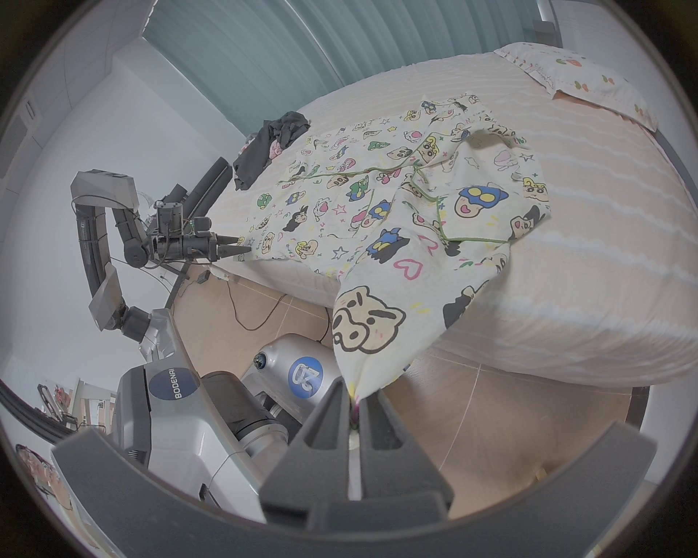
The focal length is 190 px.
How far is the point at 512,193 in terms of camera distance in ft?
0.51

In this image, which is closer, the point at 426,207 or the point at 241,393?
the point at 426,207

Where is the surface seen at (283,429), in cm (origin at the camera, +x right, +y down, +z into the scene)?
(-11.1, 25.5, 25.8)

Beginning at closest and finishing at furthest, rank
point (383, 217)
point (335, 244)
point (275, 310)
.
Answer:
point (383, 217)
point (335, 244)
point (275, 310)

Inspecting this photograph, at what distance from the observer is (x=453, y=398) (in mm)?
432

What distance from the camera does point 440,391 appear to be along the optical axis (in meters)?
0.46

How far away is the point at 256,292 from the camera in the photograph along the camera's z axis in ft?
3.50

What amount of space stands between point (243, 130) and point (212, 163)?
616mm

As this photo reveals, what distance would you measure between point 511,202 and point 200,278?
2.22 meters

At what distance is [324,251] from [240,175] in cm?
67.7

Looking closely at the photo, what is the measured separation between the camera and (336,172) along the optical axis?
1.160 feet

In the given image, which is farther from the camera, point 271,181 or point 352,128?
point 271,181

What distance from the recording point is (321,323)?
75.9cm

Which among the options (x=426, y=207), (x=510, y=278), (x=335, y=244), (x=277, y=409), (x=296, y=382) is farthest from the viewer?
(x=277, y=409)

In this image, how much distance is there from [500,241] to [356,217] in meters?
0.19

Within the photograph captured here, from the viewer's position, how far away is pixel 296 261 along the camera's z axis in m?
0.32

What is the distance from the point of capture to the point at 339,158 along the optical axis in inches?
15.05

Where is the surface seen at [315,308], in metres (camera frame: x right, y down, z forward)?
(-0.147, 0.126, 0.812)

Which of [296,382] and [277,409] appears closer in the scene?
[296,382]

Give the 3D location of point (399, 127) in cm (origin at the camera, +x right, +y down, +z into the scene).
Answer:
(11.4, -34.2, 34.4)

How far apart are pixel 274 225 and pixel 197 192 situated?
2412 millimetres

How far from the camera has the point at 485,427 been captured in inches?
13.96

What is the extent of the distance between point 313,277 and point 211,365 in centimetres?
122.5
